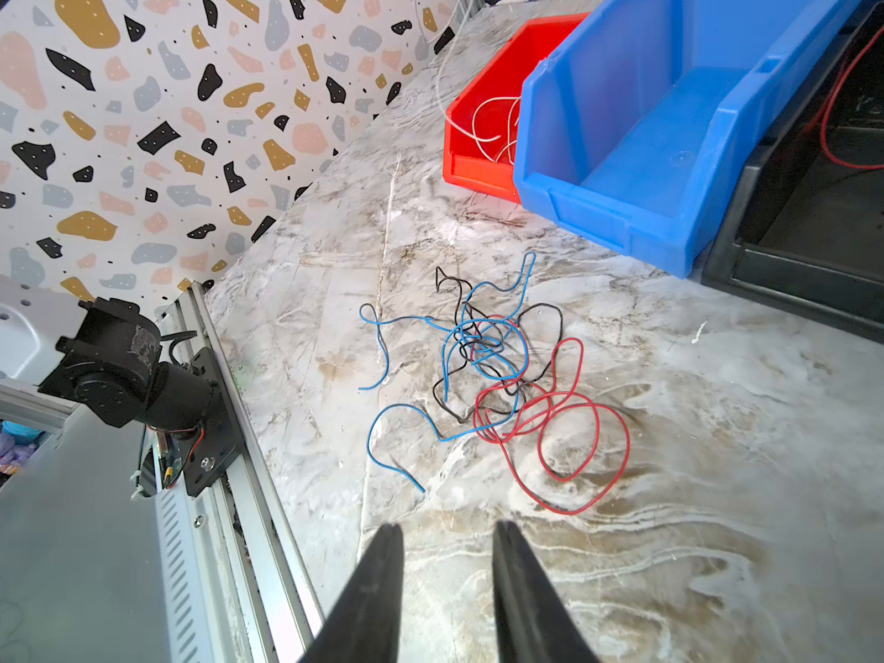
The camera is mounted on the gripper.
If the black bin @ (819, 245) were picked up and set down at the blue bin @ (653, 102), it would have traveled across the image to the left.
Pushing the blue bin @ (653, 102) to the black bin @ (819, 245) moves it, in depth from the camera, closer
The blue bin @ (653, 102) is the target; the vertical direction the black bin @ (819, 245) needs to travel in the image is up.
